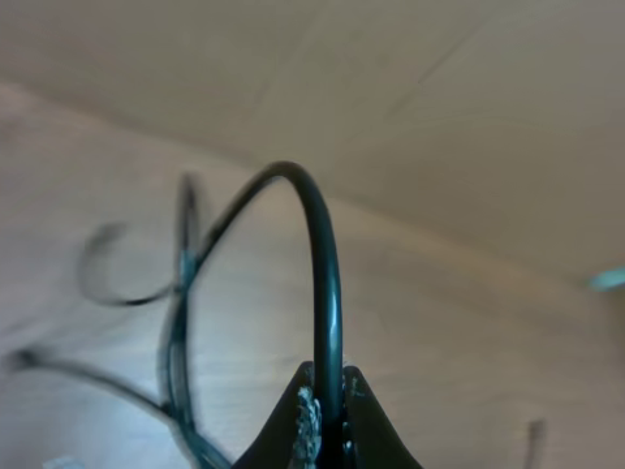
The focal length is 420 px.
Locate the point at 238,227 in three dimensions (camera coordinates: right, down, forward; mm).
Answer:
(-92, -9, 541)

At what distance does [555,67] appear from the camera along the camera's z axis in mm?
441

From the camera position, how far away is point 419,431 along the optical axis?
54.1 cm

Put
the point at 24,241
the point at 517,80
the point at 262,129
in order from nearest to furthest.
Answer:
the point at 24,241, the point at 517,80, the point at 262,129

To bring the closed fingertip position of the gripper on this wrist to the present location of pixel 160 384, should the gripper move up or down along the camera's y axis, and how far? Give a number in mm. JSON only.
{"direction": "down", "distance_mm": 114}

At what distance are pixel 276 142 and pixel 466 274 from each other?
1.307ft

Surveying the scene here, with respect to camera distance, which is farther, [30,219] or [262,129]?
[262,129]

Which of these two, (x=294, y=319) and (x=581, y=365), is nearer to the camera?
(x=294, y=319)

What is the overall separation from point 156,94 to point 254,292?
25.9 cm

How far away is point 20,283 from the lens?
0.404 meters

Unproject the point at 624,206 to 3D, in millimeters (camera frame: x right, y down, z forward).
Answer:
(506, -45, 653)

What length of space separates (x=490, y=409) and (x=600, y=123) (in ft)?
1.399

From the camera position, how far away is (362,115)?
51.7 centimetres

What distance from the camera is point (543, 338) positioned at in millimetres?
750

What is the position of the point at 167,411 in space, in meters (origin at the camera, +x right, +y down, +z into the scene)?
(-0.140, 0.171, 0.416)

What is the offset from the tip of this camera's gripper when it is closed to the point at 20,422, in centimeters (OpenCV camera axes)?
(-24.7, 12.3, 26.7)

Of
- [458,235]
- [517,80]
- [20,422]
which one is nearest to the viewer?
[20,422]

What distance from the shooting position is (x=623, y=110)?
48.5 cm

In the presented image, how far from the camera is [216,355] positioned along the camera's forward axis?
0.461 meters

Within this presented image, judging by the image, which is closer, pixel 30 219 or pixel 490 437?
pixel 30 219

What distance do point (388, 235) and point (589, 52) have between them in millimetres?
351

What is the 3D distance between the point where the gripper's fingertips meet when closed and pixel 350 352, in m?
0.464

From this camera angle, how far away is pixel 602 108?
48.5cm

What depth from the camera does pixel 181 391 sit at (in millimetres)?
429

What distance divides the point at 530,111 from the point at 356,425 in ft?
1.749

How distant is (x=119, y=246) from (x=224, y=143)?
0.640 ft

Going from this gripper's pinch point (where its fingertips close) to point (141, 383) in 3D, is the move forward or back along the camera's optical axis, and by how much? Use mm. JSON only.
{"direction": "forward", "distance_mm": 320}
